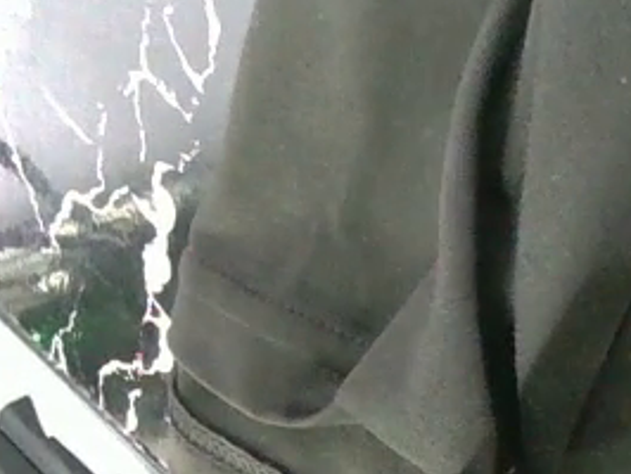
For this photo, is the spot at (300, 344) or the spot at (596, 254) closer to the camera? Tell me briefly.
It looks like the spot at (596, 254) is nearer.
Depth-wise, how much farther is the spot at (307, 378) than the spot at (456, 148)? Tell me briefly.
About 3.8 centimetres.
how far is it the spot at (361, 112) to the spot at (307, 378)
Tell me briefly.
Straight line: 4.8 centimetres.
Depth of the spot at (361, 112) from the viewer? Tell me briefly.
Approximately 15.5 centimetres.
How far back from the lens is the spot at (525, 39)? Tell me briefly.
12.4 centimetres or so.
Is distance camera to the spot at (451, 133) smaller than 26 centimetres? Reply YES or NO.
YES
